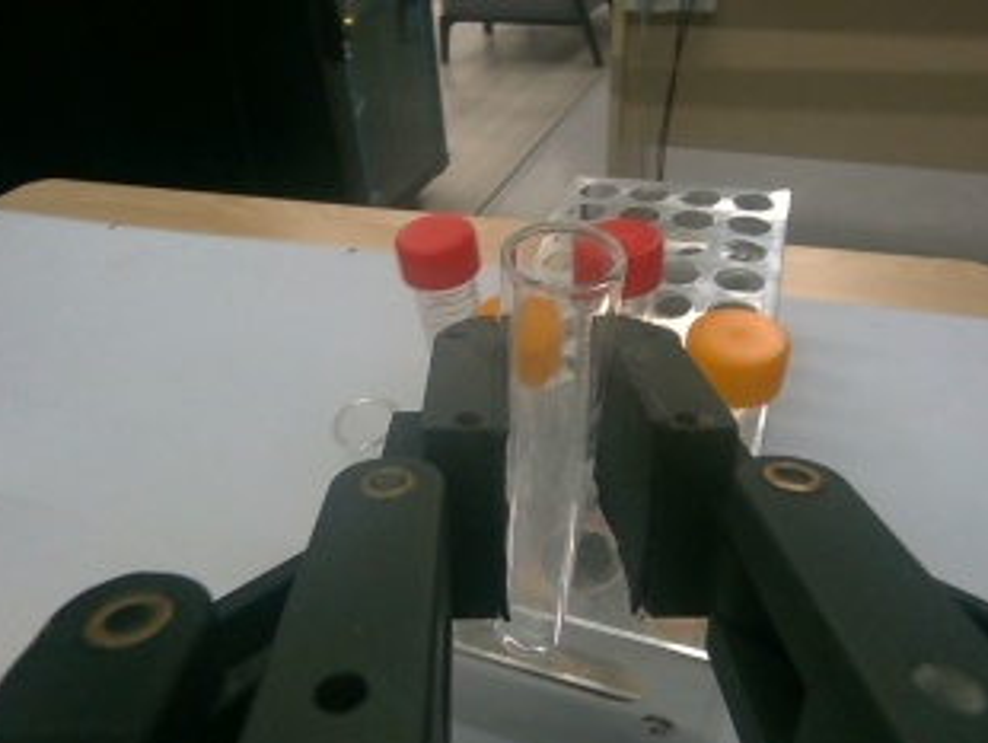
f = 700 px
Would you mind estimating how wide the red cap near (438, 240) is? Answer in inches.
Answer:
0.8 in
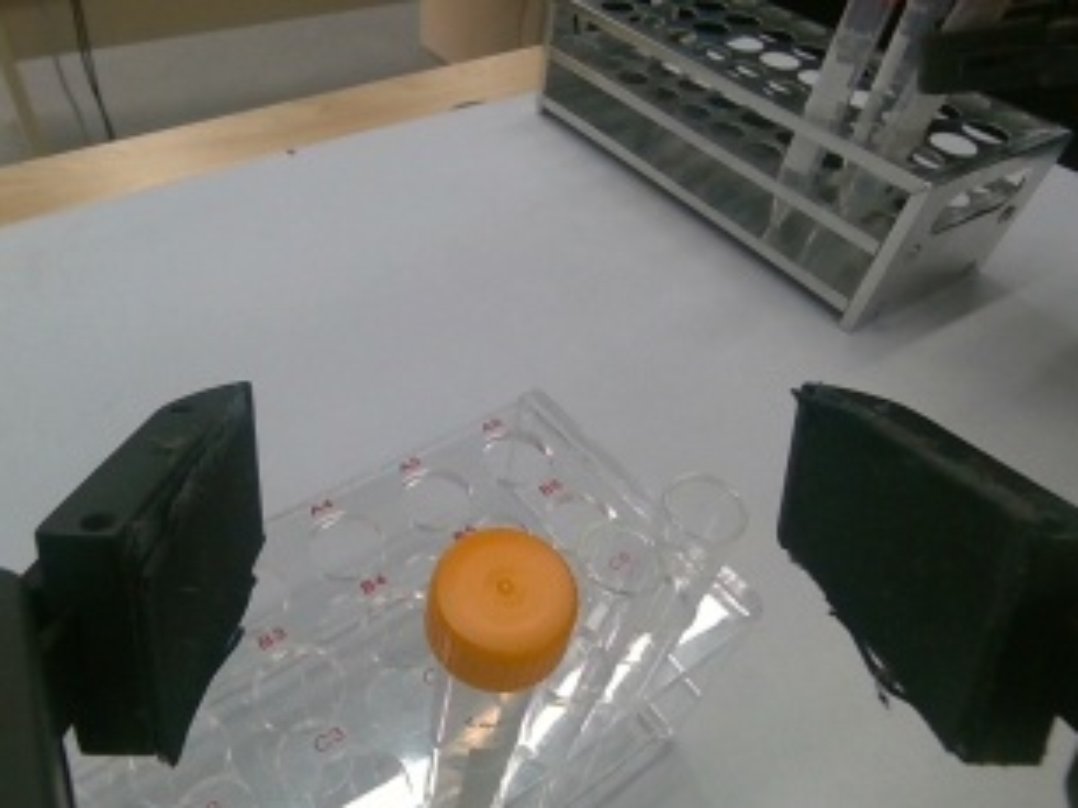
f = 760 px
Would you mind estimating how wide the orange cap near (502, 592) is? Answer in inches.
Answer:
0.8 in
